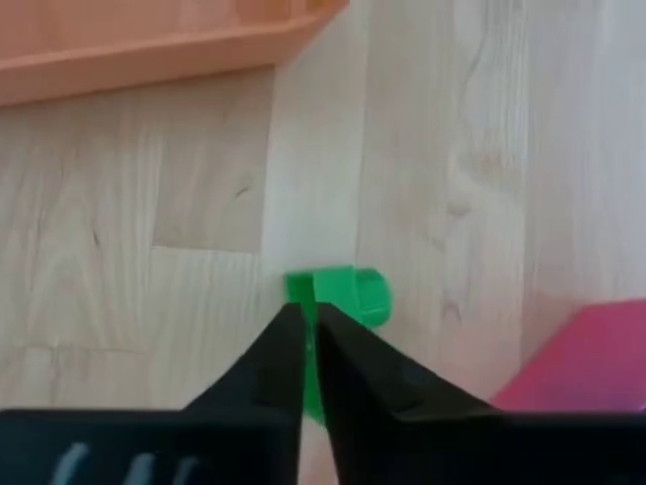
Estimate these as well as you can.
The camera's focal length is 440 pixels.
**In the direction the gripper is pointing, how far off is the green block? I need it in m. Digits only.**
0.058

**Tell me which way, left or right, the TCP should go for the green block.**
right

